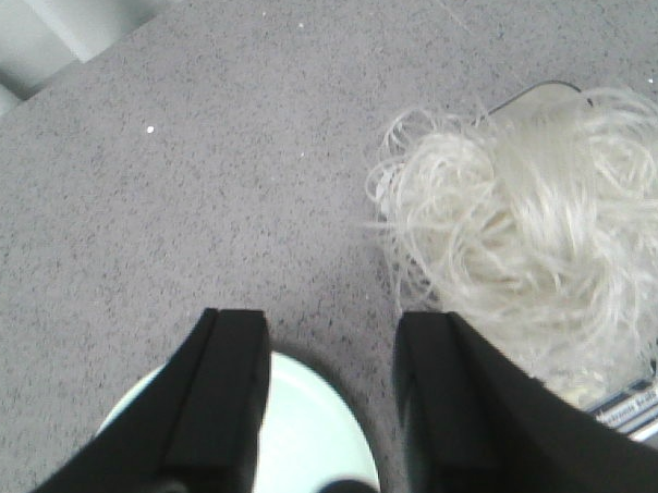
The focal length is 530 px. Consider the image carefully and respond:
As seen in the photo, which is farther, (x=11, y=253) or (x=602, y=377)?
(x=11, y=253)

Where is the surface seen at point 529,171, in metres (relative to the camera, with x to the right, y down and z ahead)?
(0.091, -0.034, 0.241)

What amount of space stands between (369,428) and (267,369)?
233mm

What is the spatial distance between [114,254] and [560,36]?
36.0 cm

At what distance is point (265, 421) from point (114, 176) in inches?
8.81

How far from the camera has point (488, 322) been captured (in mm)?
262

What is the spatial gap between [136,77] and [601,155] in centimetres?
36.5

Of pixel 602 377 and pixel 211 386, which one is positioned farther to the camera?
pixel 602 377

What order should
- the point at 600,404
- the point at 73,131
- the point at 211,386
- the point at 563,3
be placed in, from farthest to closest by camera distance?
the point at 73,131
the point at 563,3
the point at 600,404
the point at 211,386

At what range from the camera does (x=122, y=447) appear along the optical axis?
0.072 meters

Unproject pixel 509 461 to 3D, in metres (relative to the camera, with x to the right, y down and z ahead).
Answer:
(0.024, 0.029, 0.074)

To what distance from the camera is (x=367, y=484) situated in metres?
0.302

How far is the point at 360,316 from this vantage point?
1.127ft

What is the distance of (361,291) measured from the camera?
1.144 ft

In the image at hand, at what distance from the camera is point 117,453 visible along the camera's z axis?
0.071 metres

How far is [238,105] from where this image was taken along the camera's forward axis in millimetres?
419

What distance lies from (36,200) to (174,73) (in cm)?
15.0

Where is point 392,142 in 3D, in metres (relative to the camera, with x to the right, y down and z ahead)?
(0.046, -0.075, 0.380)

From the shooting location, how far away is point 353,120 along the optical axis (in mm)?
393

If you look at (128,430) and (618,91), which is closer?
(128,430)

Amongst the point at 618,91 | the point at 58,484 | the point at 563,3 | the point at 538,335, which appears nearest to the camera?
the point at 58,484

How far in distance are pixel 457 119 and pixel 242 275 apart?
0.186 m

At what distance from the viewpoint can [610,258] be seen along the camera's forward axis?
23.8 centimetres
